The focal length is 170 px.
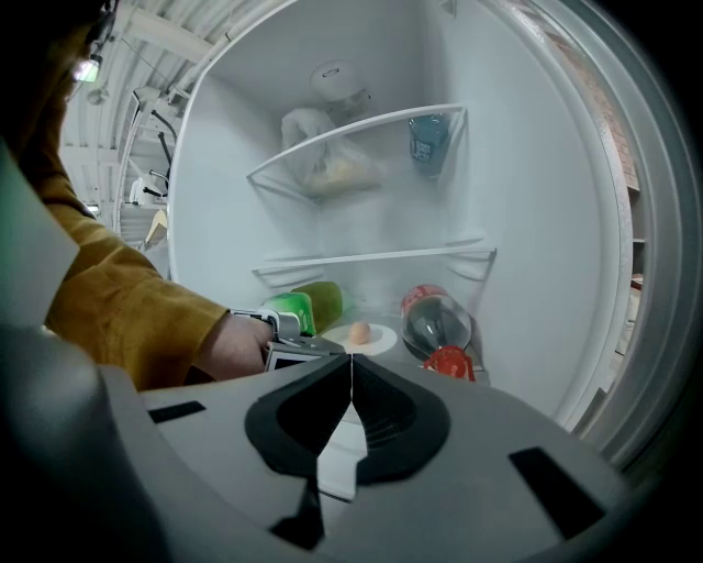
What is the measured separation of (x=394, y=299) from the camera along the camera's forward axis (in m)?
0.496

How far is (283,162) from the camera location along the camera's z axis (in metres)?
0.366

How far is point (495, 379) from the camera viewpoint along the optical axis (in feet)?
0.497

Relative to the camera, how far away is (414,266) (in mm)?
460

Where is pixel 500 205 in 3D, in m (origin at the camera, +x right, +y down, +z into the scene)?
(0.163, -0.082, 0.141)

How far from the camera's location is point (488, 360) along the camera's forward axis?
181 mm

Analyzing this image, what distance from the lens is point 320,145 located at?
343 millimetres

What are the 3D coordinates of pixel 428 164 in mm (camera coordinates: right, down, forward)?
(170, -258, 315)

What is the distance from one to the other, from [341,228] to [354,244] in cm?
6.8

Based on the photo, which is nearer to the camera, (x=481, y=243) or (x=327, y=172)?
(x=481, y=243)

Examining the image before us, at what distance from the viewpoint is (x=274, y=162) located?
0.250 m

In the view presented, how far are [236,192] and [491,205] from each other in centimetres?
41.1

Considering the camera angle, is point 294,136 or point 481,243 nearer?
point 481,243

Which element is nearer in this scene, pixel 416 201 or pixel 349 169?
pixel 349 169

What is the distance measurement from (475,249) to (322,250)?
1.476 feet

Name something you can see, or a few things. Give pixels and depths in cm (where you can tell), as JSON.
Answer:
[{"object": "white plate", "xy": [380, 340]}, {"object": "blue cup", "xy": [428, 139], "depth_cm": 23.0}, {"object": "clear bag", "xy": [324, 158]}, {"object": "tan egg", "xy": [359, 332]}]

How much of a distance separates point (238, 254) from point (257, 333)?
8.46 inches

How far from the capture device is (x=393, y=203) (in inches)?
17.50
